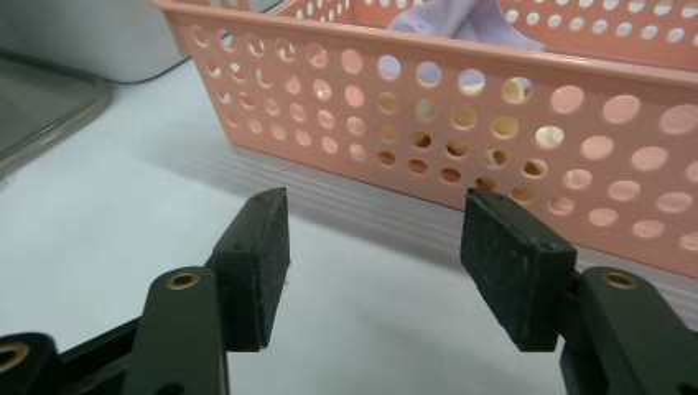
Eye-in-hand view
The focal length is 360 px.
nearer the camera, the pink basket at <527, 107> or the spot at <636, 250> - The pink basket at <527, 107>
the pink basket at <527, 107> / the spot at <422, 84> distance - 3.7 cm
the spot at <568, 288> to the spot at <516, 23> dist - 27.3 cm
the spot at <180, 134> depth estimate - 22.6 cm
the spot at <502, 339> depth value - 12.9 cm
